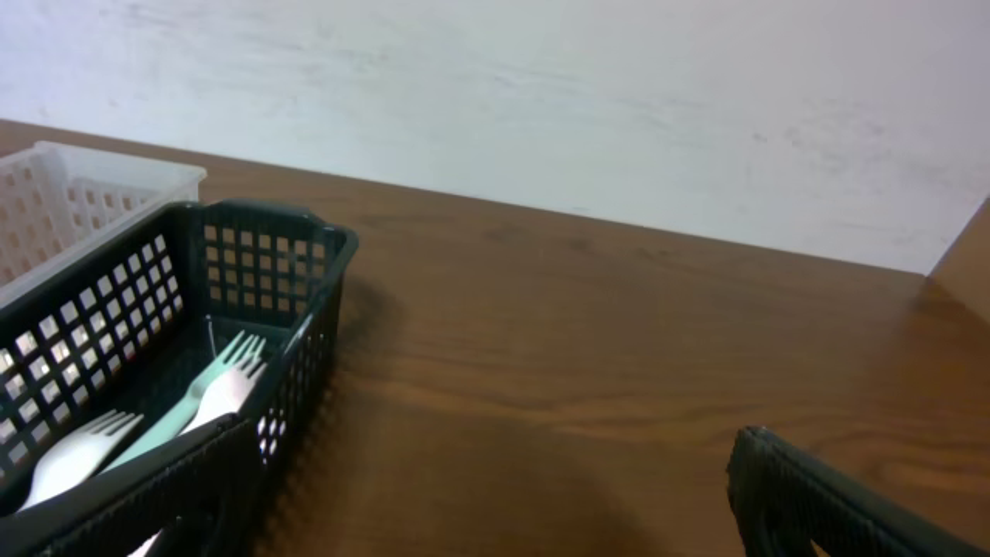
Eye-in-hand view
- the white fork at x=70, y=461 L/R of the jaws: Left
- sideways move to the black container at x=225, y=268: 0.180 m left
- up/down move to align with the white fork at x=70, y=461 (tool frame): 0.108 m down
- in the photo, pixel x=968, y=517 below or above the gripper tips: Below
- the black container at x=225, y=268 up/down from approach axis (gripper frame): 0.064 m down
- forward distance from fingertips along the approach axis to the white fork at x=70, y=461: 0.106 m
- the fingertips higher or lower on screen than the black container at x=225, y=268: Lower
